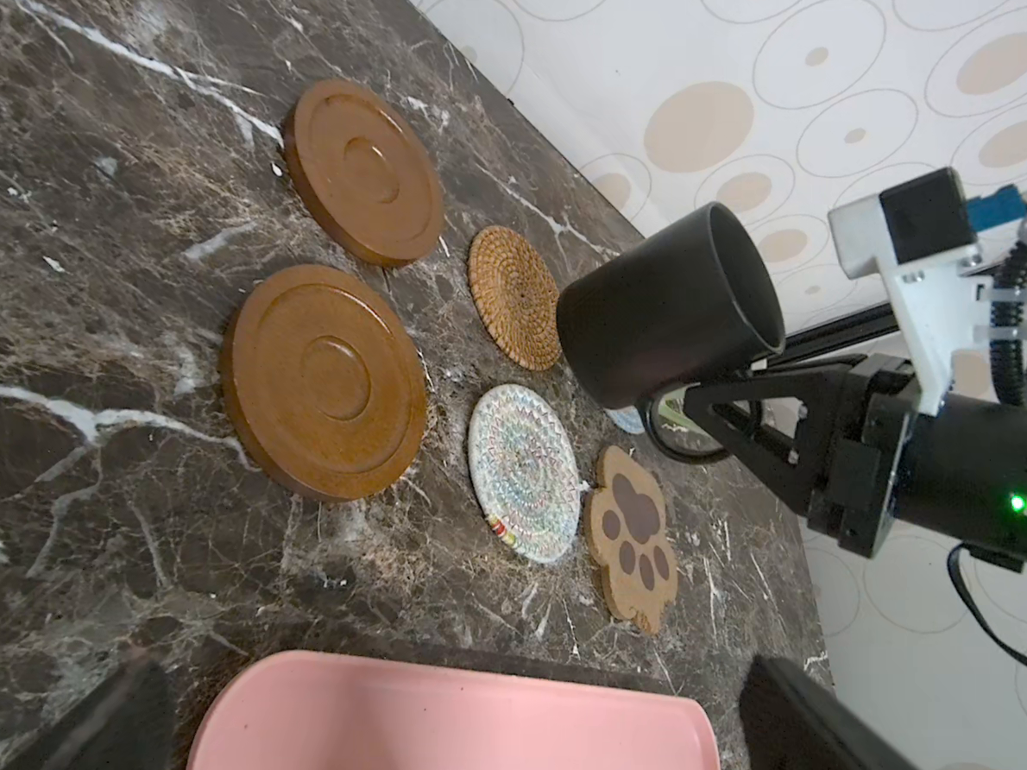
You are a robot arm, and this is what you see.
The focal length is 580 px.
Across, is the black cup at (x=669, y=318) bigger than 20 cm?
No
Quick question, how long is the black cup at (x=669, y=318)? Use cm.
I'd say 12.5 cm.
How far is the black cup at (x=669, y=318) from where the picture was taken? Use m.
The depth is 0.318 m.
